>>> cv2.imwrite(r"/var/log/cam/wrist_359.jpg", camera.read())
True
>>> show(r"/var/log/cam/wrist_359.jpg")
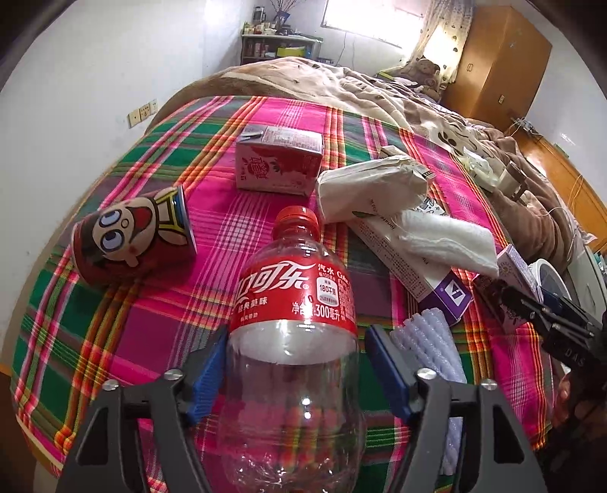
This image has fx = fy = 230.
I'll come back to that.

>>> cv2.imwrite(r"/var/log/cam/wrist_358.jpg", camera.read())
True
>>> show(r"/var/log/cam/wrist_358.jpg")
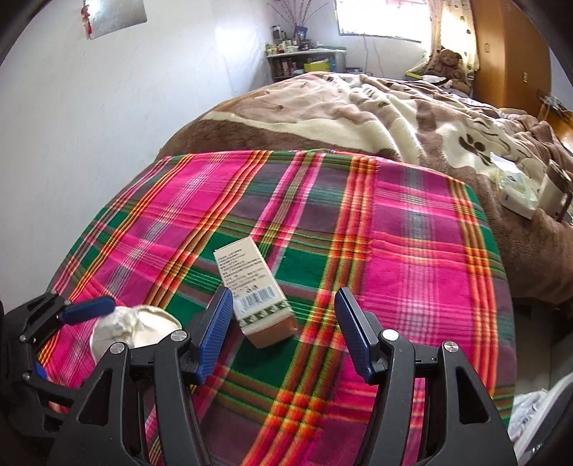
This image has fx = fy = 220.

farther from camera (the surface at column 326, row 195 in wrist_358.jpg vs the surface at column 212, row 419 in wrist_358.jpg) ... the surface at column 326, row 195 in wrist_358.jpg
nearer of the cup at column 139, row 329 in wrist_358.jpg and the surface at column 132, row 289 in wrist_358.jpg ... the cup at column 139, row 329 in wrist_358.jpg
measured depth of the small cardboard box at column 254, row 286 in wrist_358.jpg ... 13.0 centimeters
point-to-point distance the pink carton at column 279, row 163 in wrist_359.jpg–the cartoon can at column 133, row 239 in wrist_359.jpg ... 12.4 centimeters
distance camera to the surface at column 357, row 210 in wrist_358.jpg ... 20.1 centimeters
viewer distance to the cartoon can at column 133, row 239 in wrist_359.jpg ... 10.9 centimeters
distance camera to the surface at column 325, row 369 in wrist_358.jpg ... 11.7 centimeters
